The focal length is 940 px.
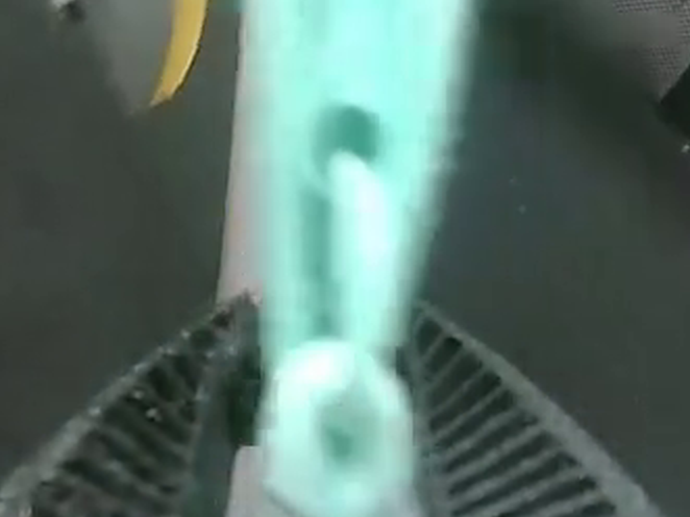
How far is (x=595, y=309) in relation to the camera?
1.245 ft

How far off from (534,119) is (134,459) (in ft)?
1.212

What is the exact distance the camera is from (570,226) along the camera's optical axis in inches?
15.93

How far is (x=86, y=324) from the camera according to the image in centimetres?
29.3

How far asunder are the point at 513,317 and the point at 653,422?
6.4 centimetres

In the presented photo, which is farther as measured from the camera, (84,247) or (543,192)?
(543,192)

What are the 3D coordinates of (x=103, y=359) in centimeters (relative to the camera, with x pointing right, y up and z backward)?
(-7.2, -3.0, -28.9)

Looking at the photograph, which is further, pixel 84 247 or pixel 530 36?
pixel 530 36

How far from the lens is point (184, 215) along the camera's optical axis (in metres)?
0.332

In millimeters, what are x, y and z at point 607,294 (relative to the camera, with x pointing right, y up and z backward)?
(108, -15, -387)

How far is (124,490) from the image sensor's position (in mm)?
96

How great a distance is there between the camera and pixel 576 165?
0.432 meters

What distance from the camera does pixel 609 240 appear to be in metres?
0.409

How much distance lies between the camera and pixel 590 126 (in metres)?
0.454

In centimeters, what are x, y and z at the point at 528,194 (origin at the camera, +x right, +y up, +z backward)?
(7.9, 2.8, -40.7)

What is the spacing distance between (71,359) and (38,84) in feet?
0.373

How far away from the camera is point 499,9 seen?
1.603 ft

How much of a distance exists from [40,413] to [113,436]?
18.2 cm

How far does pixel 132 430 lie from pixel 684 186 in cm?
39.9
